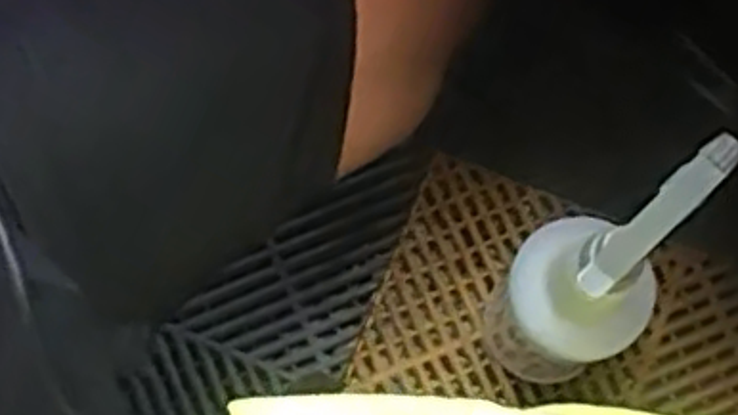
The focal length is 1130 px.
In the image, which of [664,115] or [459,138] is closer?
[664,115]

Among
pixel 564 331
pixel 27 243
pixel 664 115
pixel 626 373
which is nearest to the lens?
pixel 27 243

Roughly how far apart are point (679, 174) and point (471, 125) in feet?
0.988

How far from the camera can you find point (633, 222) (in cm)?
53.4

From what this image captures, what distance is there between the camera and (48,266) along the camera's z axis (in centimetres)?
48.3

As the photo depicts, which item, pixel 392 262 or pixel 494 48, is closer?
pixel 494 48

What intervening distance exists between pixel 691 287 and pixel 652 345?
0.169 ft

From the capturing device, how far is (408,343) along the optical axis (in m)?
0.805

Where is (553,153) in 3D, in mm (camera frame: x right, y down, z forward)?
(129, -37, 789)

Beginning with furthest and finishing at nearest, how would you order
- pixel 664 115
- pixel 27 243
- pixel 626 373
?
pixel 626 373
pixel 664 115
pixel 27 243

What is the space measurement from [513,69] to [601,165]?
9.2cm

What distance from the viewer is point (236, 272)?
0.808 meters

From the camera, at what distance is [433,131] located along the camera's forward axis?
0.838 metres

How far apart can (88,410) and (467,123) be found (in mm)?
407

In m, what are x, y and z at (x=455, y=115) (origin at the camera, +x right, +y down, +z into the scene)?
(0.062, -0.065, 0.811)

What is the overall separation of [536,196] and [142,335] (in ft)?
1.216

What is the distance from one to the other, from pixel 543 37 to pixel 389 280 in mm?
219

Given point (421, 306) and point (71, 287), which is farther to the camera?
point (421, 306)

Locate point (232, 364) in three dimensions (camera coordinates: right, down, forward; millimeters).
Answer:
(-97, 111, 796)

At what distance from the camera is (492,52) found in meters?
0.745

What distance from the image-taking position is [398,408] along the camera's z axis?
0.568 m

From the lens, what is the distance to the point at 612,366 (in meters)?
0.808

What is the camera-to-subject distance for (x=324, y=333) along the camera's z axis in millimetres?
806
